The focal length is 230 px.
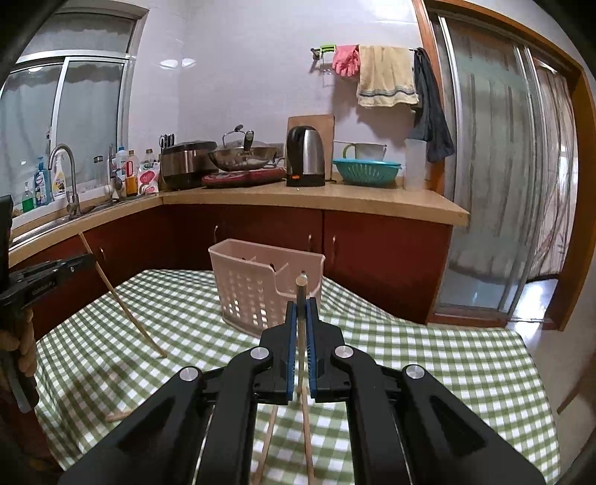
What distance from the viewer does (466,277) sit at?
4.073 feet

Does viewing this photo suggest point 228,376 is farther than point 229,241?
No

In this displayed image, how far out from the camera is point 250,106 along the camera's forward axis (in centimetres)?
114.2

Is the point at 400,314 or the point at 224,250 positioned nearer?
the point at 224,250

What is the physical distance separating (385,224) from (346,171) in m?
0.37

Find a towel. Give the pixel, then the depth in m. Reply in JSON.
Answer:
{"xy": [386, 77], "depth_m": 0.774}

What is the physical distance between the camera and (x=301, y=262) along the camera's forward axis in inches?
13.69

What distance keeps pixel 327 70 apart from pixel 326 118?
0.30m

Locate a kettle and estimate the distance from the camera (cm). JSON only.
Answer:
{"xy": [306, 157], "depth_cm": 75.9}

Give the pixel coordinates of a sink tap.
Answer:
[74, 202]

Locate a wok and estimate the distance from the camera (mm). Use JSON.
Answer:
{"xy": [242, 155], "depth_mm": 850}

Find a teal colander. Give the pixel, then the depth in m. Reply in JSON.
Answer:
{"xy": [367, 172], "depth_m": 0.812}

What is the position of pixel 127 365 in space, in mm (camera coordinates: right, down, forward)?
(-289, 191, 264)

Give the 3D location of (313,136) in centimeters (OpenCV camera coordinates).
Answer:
(4.9, -41.2, 74.8)

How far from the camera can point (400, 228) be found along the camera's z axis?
22.60 inches

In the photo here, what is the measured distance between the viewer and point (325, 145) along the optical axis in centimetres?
104.0

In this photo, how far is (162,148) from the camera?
1.04 meters

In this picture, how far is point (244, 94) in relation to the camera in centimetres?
112.4

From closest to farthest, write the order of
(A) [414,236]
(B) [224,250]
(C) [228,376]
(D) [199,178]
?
(C) [228,376], (B) [224,250], (A) [414,236], (D) [199,178]

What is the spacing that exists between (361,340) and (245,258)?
0.24 m

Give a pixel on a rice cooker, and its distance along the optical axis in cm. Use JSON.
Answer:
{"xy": [186, 162], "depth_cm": 92.6}

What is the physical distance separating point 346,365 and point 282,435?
8.70 inches

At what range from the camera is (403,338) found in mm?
350
